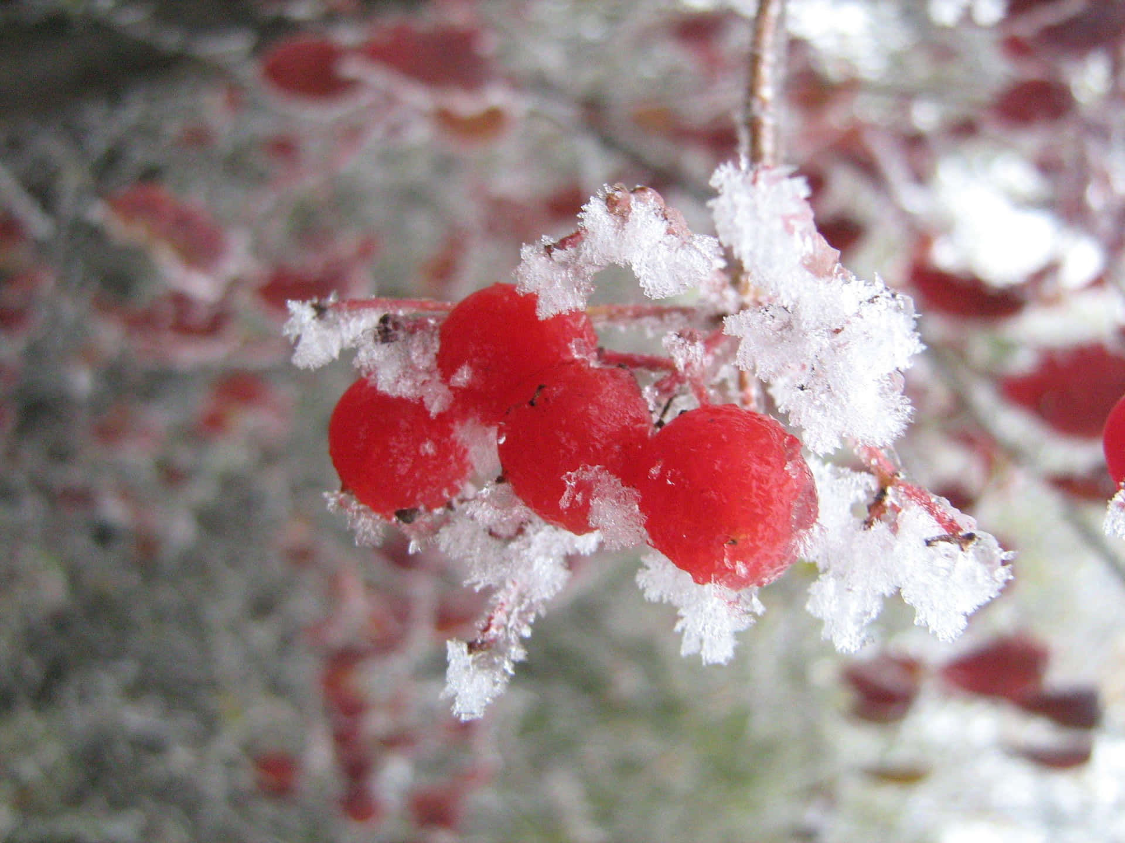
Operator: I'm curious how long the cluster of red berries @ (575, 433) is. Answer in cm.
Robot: Roughly 2.4 cm.
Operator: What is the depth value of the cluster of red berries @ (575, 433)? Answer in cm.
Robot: Roughly 5.0 cm.
